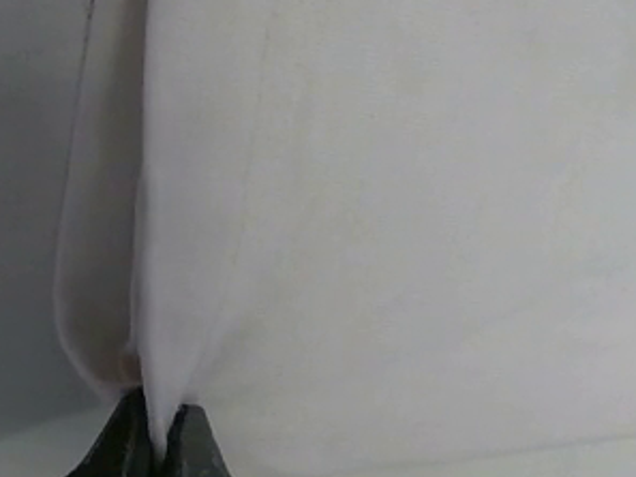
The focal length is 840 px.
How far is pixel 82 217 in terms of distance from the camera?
5.14 inches

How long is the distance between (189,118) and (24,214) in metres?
0.030

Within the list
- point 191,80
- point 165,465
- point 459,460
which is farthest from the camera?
point 459,460

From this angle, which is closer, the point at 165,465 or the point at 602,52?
the point at 165,465

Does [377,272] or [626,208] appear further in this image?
[626,208]

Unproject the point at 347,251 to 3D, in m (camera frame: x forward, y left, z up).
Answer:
(0.159, -0.005, -0.003)

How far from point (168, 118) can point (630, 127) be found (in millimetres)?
99

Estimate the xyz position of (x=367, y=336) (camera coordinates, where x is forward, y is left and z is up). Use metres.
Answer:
(0.172, -0.010, -0.020)

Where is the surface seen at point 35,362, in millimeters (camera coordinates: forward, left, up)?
(138, 49, -21)

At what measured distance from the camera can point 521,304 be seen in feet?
0.626

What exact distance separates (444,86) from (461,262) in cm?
3.9

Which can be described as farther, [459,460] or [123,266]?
[459,460]

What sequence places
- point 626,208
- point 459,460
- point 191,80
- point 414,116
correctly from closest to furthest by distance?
point 191,80 → point 414,116 → point 626,208 → point 459,460

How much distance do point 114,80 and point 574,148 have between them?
95 mm

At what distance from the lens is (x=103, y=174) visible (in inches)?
5.08

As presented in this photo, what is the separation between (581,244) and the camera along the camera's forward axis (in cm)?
19.0

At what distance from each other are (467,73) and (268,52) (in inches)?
1.55

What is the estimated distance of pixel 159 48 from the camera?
0.407ft

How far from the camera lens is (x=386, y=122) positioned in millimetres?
150

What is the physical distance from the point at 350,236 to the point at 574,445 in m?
0.116

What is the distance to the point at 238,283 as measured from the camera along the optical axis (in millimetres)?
150

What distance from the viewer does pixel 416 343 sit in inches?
7.11

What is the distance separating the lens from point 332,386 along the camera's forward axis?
175 mm
